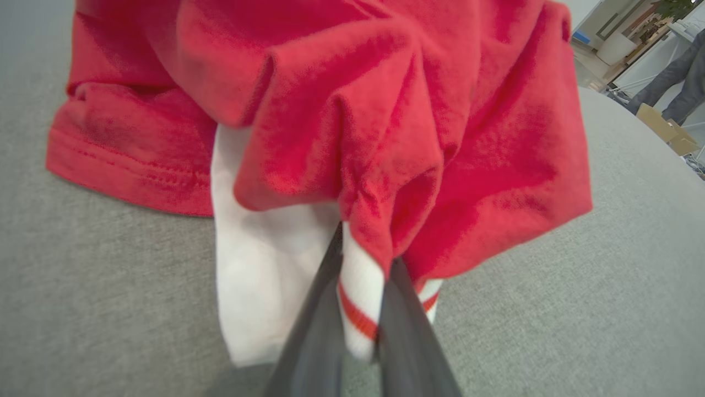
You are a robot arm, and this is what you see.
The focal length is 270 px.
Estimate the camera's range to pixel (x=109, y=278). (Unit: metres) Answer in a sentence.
In camera coordinates, pixel (x=109, y=278) has a depth of 0.092 m.
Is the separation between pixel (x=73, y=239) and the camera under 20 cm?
yes
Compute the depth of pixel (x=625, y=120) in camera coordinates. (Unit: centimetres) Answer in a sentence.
From where the picture was taken, pixel (x=625, y=120) is about 46.8 cm away.
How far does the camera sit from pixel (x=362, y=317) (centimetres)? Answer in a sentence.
The z-distance from the camera to pixel (x=362, y=317) is 6.3 cm.
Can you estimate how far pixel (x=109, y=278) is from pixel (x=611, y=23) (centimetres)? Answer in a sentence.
The 3D distance between pixel (x=611, y=23) and pixel (x=109, y=278) comes to 472.2 cm.
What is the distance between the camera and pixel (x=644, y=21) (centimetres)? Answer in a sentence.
Looking through the camera, pixel (x=644, y=21) is about 280.4 cm away.
